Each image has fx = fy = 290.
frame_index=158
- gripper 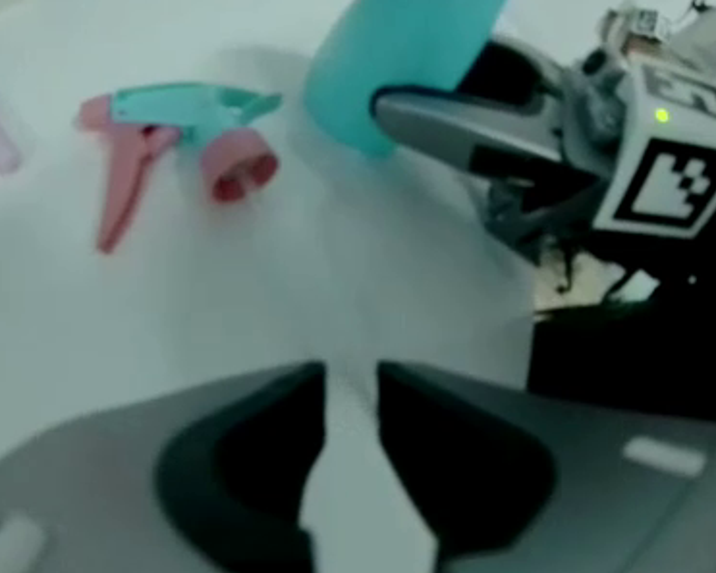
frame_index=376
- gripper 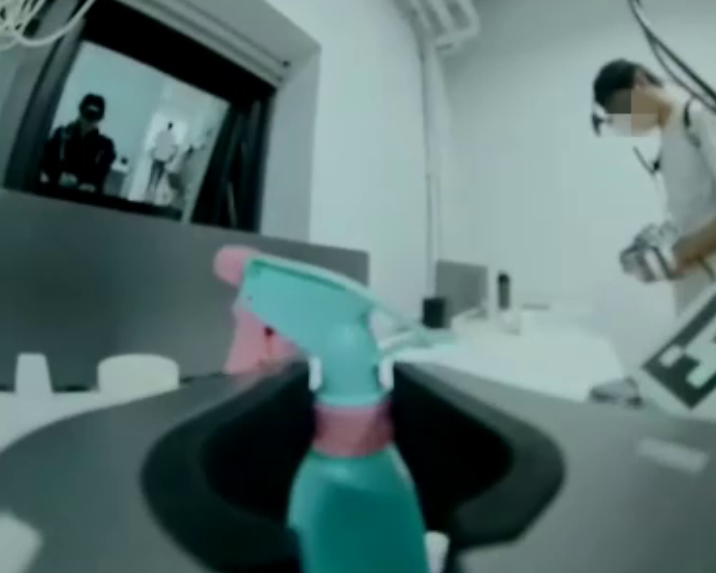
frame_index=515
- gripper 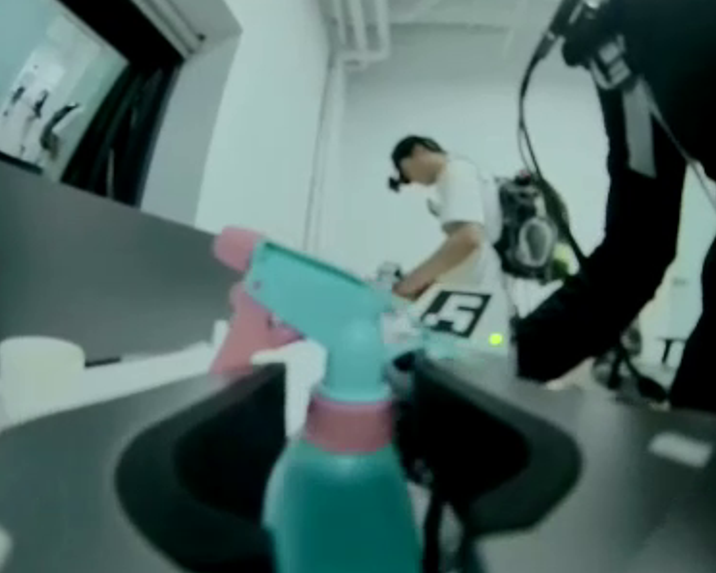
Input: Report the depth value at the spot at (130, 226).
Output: The depth is 358 mm.
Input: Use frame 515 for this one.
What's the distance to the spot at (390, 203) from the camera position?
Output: Close to 2047 mm.
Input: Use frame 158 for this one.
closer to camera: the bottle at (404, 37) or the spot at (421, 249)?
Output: That would be the bottle at (404, 37).
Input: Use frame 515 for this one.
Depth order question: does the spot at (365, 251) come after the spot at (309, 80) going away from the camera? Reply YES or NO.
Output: YES.
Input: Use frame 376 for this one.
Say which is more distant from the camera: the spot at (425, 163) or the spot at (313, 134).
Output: Looks like the spot at (425, 163).
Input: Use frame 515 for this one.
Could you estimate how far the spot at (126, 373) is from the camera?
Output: Around 375 mm.
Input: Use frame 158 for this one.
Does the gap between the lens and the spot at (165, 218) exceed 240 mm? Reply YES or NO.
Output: NO.
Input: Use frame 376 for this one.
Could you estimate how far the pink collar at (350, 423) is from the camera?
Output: Its depth is about 112 mm.
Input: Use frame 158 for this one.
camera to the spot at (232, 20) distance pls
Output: 142 mm, roughly.
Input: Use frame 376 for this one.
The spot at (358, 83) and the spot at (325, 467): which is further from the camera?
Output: The spot at (358, 83), I'd say.
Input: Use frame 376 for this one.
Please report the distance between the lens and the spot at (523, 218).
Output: Somewhere near 1697 mm.
